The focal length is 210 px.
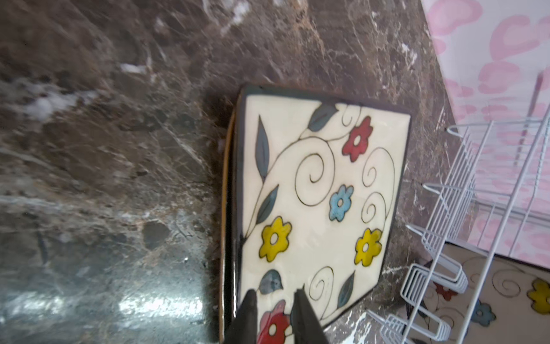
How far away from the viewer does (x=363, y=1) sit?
0.203 metres

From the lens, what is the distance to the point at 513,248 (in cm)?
71.4

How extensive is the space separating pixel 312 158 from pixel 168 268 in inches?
4.85

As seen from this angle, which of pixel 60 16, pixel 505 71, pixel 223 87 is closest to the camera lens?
pixel 60 16

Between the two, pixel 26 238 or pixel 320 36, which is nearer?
pixel 26 238

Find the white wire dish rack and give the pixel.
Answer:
[472, 174]

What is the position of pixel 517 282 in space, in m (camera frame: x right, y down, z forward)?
(0.370, 0.157, 0.319)

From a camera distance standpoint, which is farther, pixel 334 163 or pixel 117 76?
pixel 334 163

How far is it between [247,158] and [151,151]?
0.055 metres

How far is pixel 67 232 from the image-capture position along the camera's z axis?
0.108m

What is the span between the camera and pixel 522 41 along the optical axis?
290mm

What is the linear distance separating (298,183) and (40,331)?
164 millimetres

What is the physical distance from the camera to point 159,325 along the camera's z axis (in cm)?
14.4

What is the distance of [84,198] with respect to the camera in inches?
4.30

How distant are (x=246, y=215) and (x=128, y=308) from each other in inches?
3.52

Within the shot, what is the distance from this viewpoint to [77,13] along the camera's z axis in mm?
97

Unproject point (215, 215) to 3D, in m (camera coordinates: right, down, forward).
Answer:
(-0.043, 0.030, 0.153)

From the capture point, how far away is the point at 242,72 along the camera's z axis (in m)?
0.146
